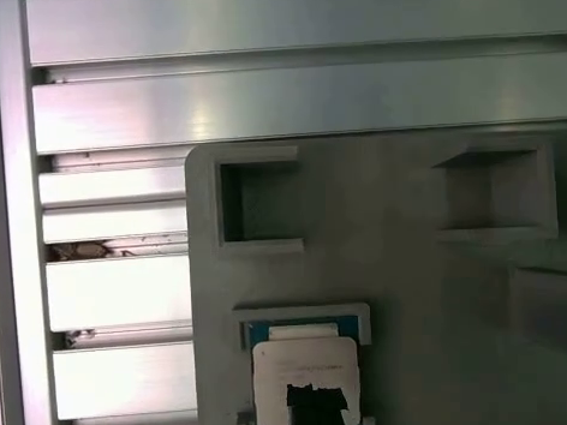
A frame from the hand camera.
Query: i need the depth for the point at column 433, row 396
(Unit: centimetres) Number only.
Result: 20.8
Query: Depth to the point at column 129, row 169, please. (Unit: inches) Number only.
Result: 8.4
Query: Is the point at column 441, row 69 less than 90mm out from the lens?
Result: No
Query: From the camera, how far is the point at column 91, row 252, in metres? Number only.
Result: 0.216
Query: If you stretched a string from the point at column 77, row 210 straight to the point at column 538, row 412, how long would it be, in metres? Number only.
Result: 0.227
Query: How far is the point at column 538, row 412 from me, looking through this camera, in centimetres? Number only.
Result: 20.9
